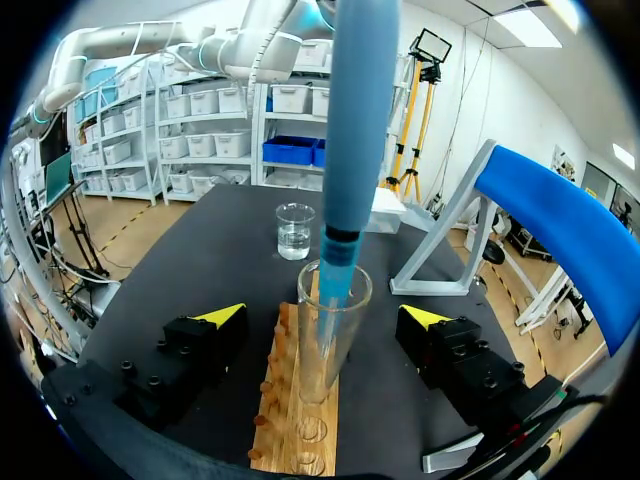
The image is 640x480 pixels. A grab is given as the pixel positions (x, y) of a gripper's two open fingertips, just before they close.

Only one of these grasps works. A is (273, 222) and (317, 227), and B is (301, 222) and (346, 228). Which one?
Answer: A

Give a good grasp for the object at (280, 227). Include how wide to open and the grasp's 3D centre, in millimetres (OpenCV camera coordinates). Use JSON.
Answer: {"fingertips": [[270, 224], [318, 227]], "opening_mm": 85, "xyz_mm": [-52, -13, 365]}

